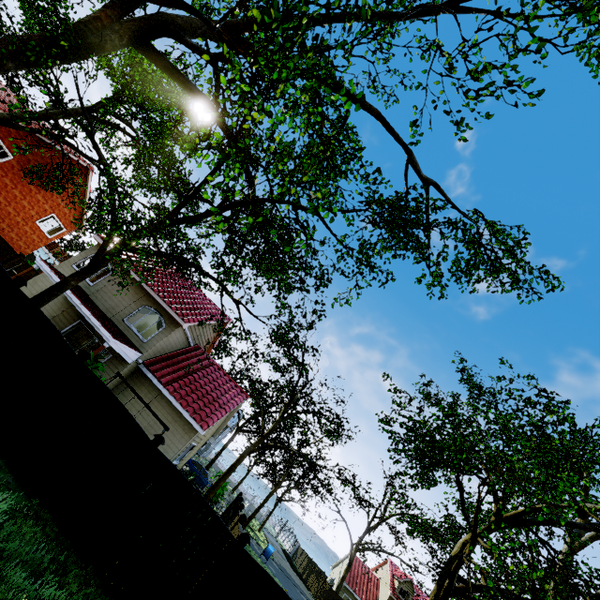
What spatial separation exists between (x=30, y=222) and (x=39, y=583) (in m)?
26.9

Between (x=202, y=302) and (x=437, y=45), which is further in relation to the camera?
(x=202, y=302)

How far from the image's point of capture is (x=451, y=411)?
6.99 m

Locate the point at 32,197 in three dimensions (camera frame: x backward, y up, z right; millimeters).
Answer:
(-22062, 7550, -19684)

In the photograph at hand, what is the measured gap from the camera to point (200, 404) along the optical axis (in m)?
16.9

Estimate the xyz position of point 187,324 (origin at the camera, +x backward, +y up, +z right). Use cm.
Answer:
(-1758, -146, -656)

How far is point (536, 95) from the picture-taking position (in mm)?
6969

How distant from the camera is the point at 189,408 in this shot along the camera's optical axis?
53.3 ft

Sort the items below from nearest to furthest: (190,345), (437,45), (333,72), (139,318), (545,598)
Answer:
(545,598) → (333,72) → (437,45) → (139,318) → (190,345)

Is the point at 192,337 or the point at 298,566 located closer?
the point at 192,337

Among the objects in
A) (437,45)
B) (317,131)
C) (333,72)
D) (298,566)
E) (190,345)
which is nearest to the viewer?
(333,72)

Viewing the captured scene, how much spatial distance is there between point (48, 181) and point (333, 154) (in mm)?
19736

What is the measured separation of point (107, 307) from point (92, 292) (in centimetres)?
145

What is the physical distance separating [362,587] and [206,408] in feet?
136

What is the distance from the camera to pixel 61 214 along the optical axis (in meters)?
24.5

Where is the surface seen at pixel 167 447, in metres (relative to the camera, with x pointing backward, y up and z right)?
(-15.53, -7.64, -6.87)

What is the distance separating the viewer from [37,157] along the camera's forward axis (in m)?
20.6

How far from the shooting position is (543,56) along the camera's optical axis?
32.1 feet

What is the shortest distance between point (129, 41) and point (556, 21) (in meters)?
13.6

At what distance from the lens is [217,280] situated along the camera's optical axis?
40.2 ft

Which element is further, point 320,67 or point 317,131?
point 317,131

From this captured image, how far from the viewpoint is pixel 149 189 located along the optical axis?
1295 cm

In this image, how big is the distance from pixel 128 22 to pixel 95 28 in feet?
4.61
